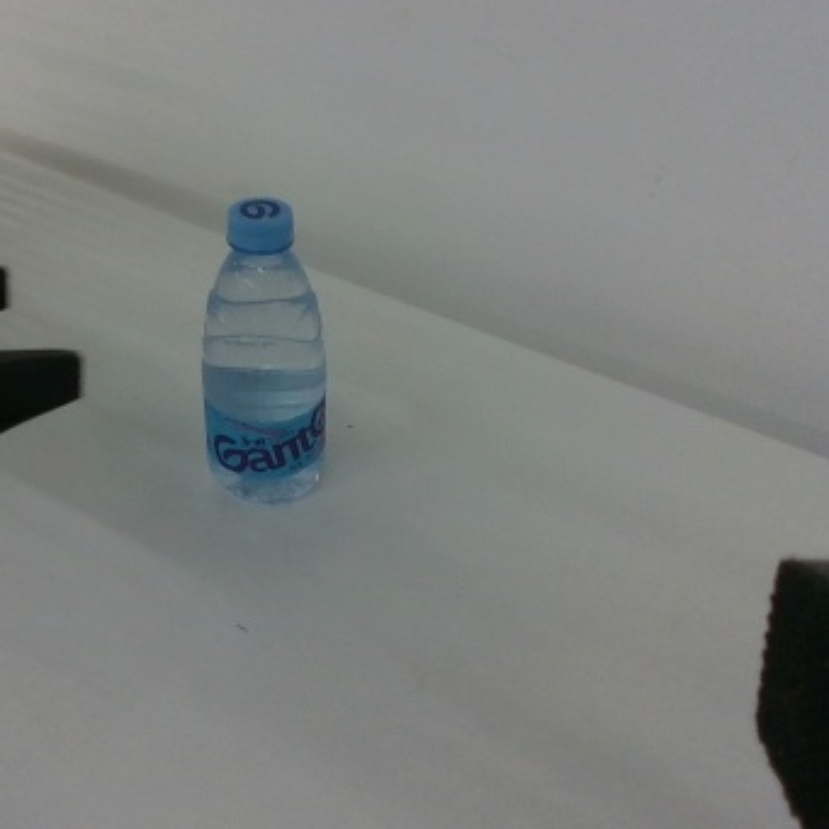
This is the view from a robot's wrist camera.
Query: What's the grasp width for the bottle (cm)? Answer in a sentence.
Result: Side to side, the width of the bottle is about 6 cm.
